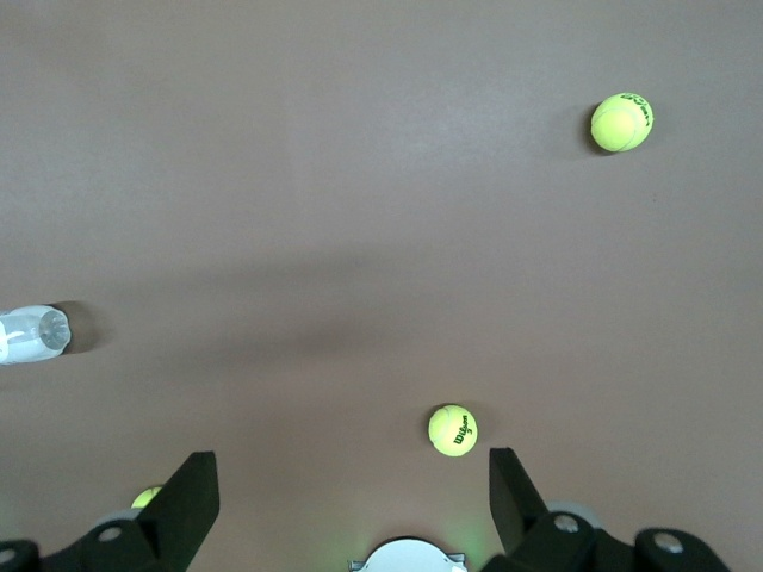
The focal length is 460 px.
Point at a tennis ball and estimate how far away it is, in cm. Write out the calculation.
Location: (624, 118)
Endpoints: (622, 93), (622, 150)
Apparent size = 150 − 93 = 57 px
Physical size ≈ 6.5 cm
Depth = focal length × physical size ÷ apparent size = 460 × 6.5 ÷ 57 = 52.5 cm
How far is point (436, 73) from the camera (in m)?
0.574
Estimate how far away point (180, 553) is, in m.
0.124
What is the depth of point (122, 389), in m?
0.681
